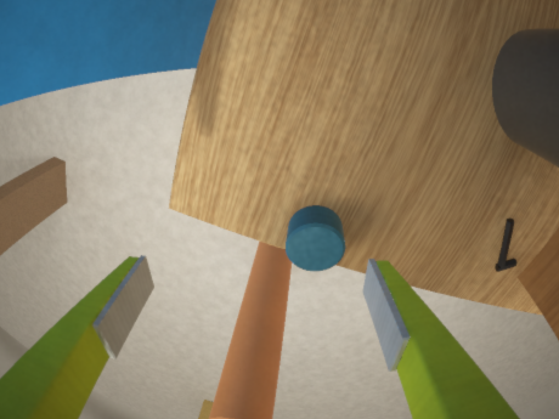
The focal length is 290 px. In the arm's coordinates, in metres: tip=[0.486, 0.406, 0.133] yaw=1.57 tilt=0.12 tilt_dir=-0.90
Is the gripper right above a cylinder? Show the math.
Cylinder: at (315, 238)
Spot straight below the gripper: (276, 192)
Gap right in the picture ≈ 0.022 m
Gap up in the picture ≈ -0.015 m
Picture right, in the arm's axes = (cos(yaw), sin(yaw)) = (cos(1.57), sin(1.57)) = (0.001, 1.000)
Picture up, in the arm's axes = (-sin(yaw), cos(yaw)) = (-1.000, 0.001)
Move = gap right × picture right + gap up × picture up = 0.022 × (0.001, 1.000) + (-0.015) × (-1.000, 0.001) = (0.015, 0.022) m
Goal = tip + move = (0.486, 0.406) + (0.015, 0.022) = (0.501, 0.428) m
Distance to move = √(0.015² + 0.022²) = 0.027 m
Lined up (within 0.02 m)? 0.027 ≥ 0.02, so no
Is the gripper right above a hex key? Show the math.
Hex key: at (504, 248)
Spot straight below the gripper: (276, 192)
Gap right in the picture ≈ 0.163 m
Gap up in the picture ≈ -0.035 m
Picture right, in the arm's axes = (cos(yaw), sin(yaw)) = (cos(1.57), sin(1.57)) = (0.001, 1.000)
Picture up, in the arm's axes = (-sin(yaw), cos(yaw)) = (-1.000, 0.001)
Move = gap right × picture right + gap up × picture up = 0.163 × (0.001, 1.000) + (-0.035) × (-1.000, 0.001) = (0.035, 0.163) m
Goal = tip + move = (0.486, 0.406) + (0.035, 0.163) = (0.521, 0.569) m
Distance to move = √(0.035² + 0.163²) = 0.167 m
Lined up (within 0.02 m)? 0.167 ≥ 0.02, so no
